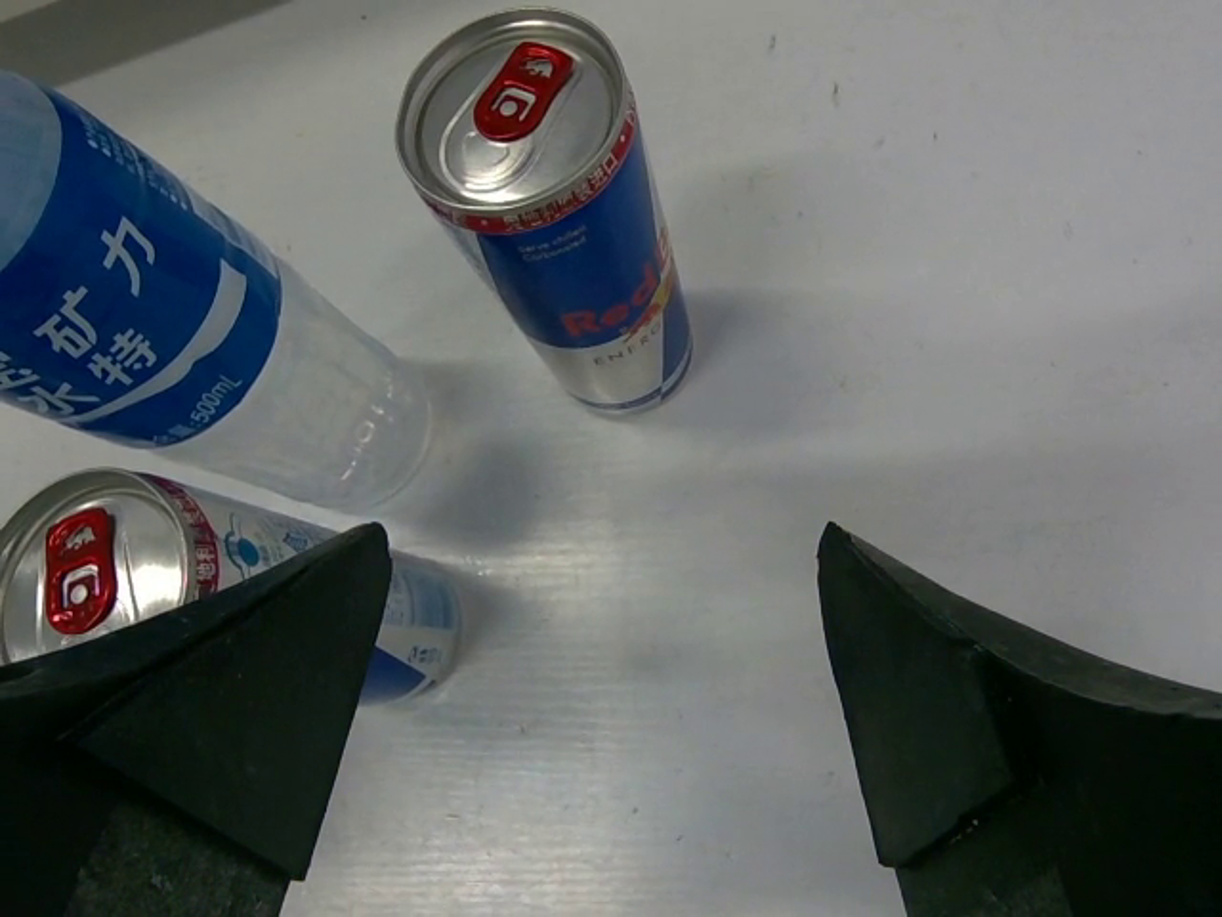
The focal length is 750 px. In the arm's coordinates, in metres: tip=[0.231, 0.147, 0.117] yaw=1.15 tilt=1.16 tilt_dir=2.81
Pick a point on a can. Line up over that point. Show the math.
Can: at (520, 142)
Spot straight below the gripper: (687, 597)
Offset right in the image ~ -0.013 m
Offset up in the image ~ 0.083 m
Image right, in the arm's axes = (cos(yaw), sin(yaw)) = (cos(1.15), sin(1.15)) = (0.408, 0.913)
Image up, in the arm's axes = (-sin(yaw), cos(yaw)) = (-0.913, 0.408)
Move = offset right * image right + offset up * image up = -0.013 * (0.408, 0.913) + 0.083 * (-0.913, 0.408) = (-0.081, 0.022) m
Target = tip + move = (0.231, 0.147) + (-0.081, 0.022) = (0.150, 0.169) m
Distance to move = sqrt((-0.081)**2 + 0.022**2) = 0.084 m
Lined up before the move (within 0.02 m)? 0.084 >= 0.02, so no
